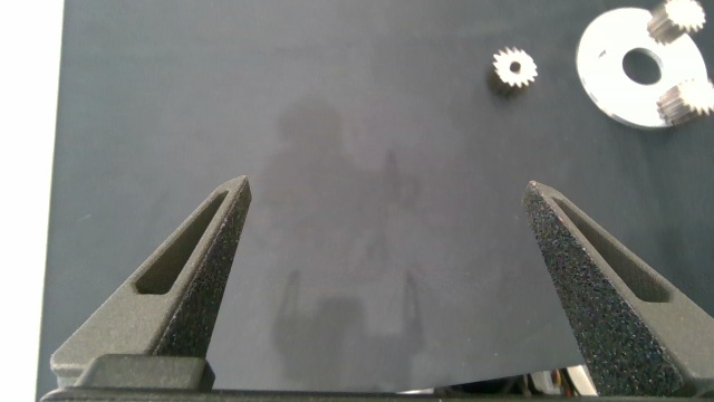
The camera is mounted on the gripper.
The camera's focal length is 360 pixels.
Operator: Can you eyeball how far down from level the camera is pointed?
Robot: 78°
